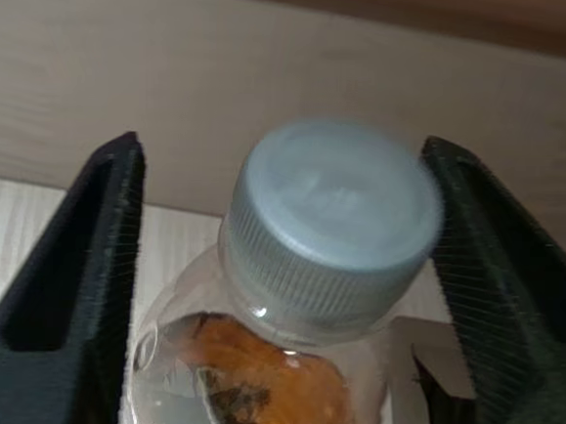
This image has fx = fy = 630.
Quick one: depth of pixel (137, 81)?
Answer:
The depth is 31.2 centimeters.
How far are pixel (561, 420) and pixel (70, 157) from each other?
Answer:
The distance is about 32.5 centimeters.
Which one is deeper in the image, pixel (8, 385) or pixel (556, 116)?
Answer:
It's pixel (556, 116).
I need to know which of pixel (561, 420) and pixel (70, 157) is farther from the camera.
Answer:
Pixel (70, 157), by depth.
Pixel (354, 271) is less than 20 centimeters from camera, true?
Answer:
yes
